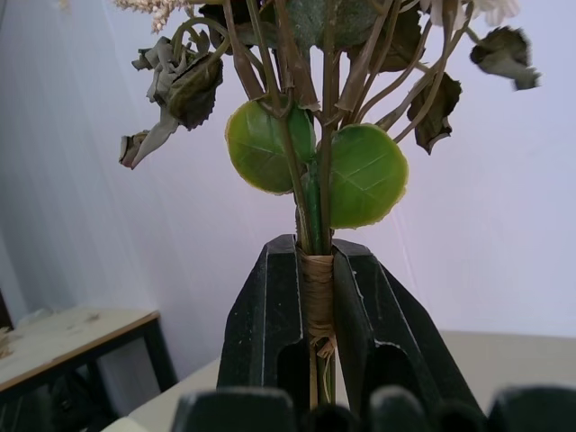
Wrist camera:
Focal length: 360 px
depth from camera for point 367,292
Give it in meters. 0.068 m
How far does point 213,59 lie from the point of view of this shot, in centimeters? 10.7 cm
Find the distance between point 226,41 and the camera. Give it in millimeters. 94 mm
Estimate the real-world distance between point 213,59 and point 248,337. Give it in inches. 3.3 in
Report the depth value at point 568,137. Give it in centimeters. 43.6 cm
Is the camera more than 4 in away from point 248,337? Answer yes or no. No
